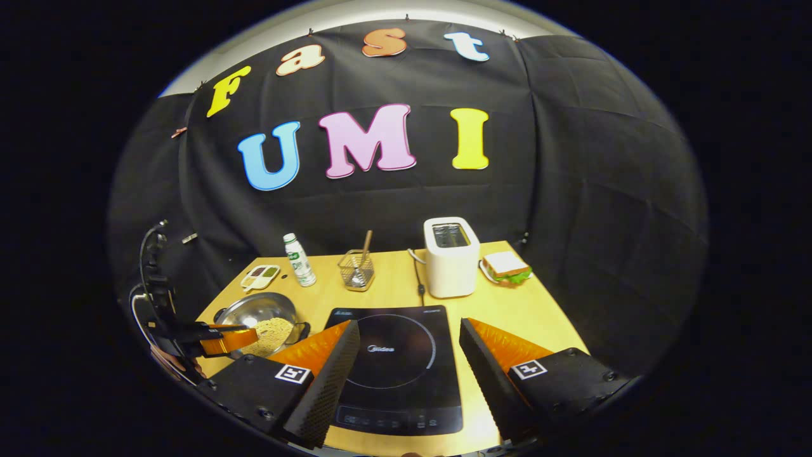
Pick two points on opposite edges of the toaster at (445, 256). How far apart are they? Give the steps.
Physical size ~ 13.0 cm
Edge pixels: (425, 258), (479, 255)
Size in the image = sqrt((479 - 425)**2 + (258 - 255)**2) = 54 px
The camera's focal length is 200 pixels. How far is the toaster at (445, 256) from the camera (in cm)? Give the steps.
Depth = focal length * physical size / size in the image = 200 * 13.0 / 54 = 48.1 cm
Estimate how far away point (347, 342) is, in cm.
10.9
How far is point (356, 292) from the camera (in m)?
0.589
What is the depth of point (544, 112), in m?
0.633
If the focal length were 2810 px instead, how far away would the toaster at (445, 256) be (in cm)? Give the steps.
Depth = focal length * physical size / size in the image = 2810 * 13.0 / 54 = 676.5 cm
